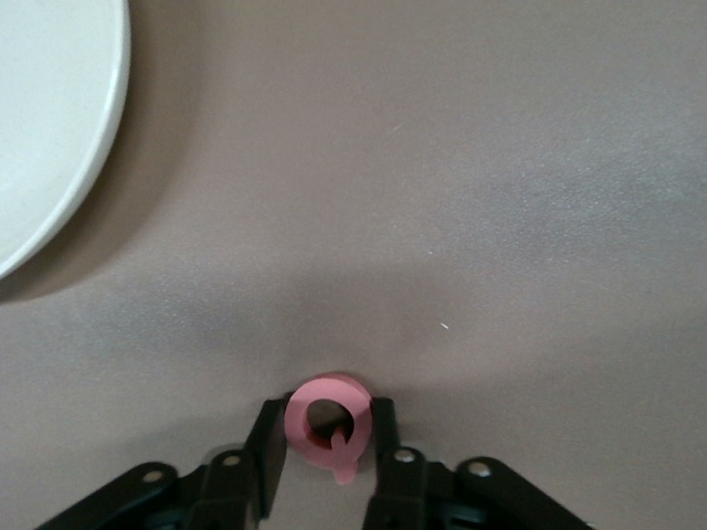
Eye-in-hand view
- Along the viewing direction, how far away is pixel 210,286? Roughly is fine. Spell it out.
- sixteen centimetres
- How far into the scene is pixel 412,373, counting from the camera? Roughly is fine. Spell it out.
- sixteen centimetres
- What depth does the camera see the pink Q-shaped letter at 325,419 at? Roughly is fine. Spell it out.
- sixteen centimetres
